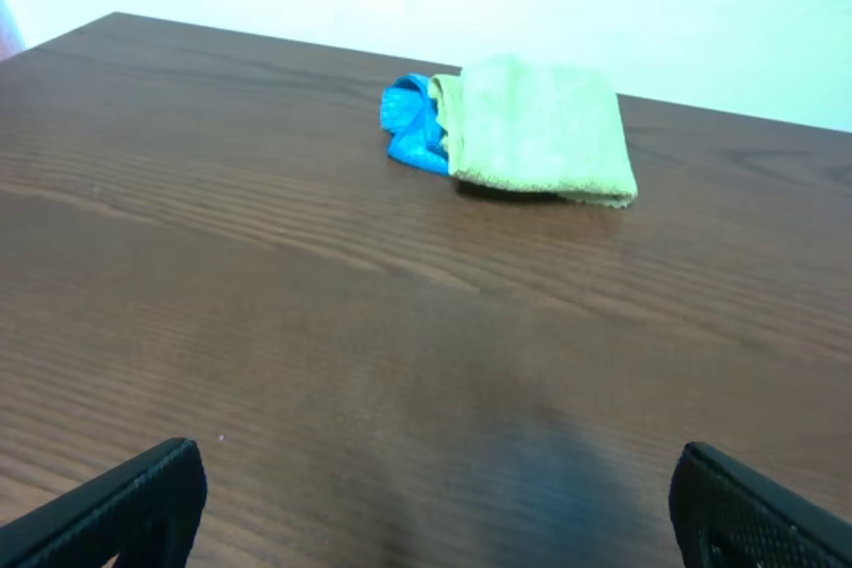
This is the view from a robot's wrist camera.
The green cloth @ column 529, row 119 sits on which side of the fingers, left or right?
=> It's right for the green cloth @ column 529, row 119.
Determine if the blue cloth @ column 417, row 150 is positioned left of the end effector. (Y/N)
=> Y
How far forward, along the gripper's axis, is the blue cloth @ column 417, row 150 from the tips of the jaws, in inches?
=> Around 13.7 in to go.
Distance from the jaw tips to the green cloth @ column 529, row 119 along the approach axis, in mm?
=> 326 mm forward.
